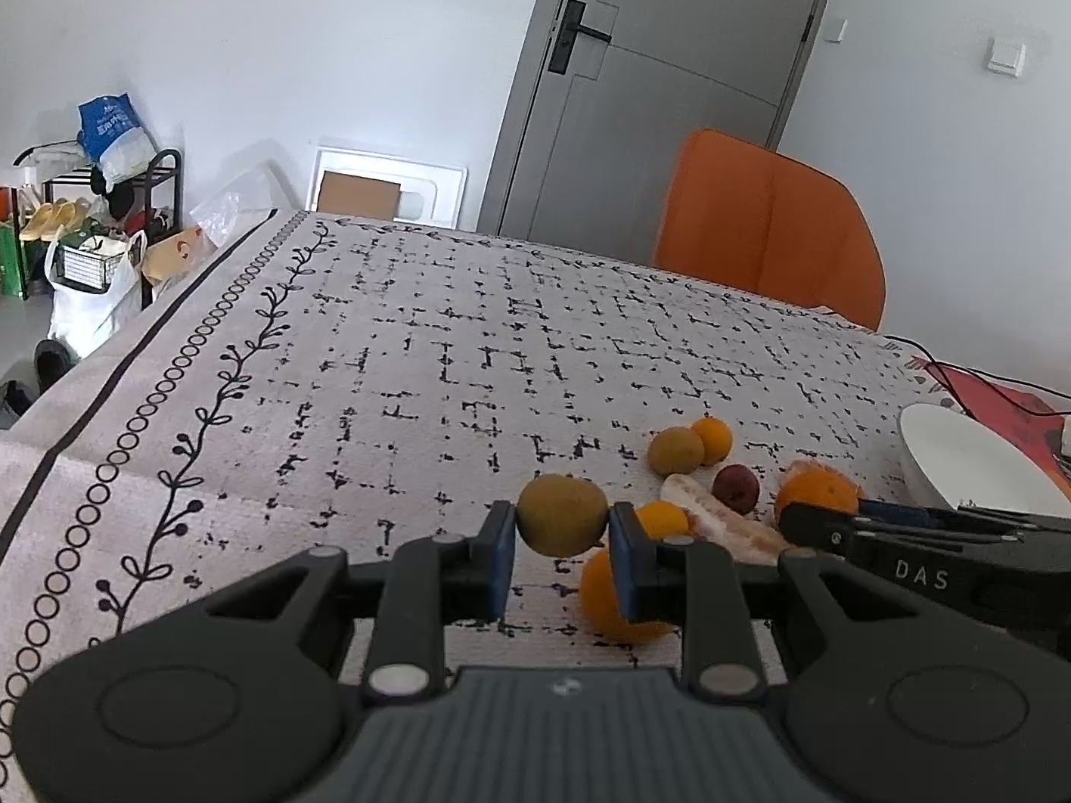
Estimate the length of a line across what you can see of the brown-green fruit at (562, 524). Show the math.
Real size ≈ 2.2 cm
Opposite edges: (562, 475), (562, 557)
Apparent size = 557 − 475 = 82 px
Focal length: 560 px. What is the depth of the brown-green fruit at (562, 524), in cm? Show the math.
Depth = focal length × real size / apparent size = 560 × 2.2 / 82 = 15.0 cm
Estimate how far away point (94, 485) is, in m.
0.16
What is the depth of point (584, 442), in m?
0.28
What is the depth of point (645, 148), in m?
1.64
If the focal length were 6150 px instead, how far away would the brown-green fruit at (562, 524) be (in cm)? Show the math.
Depth = focal length × real size / apparent size = 6150 × 2.2 / 82 = 165.0 cm
